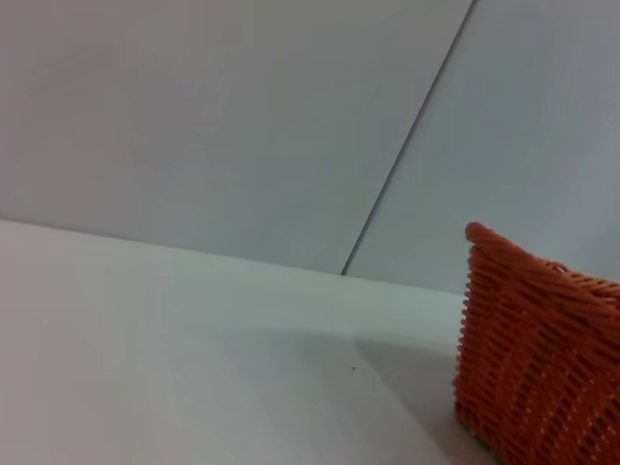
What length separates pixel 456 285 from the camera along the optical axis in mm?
668

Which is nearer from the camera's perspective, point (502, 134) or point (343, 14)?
point (343, 14)

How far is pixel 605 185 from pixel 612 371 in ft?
1.446

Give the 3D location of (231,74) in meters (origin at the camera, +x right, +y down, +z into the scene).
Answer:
(-0.053, -0.108, 0.450)

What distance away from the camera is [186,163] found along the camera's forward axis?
46.7cm

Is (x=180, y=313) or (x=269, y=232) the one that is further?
(x=269, y=232)

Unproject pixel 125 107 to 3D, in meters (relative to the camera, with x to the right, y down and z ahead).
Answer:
(-0.120, -0.081, 0.429)

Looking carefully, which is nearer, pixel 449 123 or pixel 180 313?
pixel 180 313

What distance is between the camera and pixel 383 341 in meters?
0.494

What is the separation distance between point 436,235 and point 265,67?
0.246 m

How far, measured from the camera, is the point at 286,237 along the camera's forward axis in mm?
540

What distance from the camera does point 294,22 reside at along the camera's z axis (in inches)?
17.80

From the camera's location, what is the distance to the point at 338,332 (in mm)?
479

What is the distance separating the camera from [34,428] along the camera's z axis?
27.4 cm

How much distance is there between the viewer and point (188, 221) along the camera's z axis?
0.491 meters

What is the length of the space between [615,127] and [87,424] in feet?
1.860

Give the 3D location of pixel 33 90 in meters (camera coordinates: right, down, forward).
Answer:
(-0.167, -0.086, 0.401)

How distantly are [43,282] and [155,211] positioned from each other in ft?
0.361

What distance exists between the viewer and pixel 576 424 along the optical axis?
321mm

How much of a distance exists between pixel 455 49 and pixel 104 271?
314 mm

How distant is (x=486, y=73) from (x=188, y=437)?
387 mm
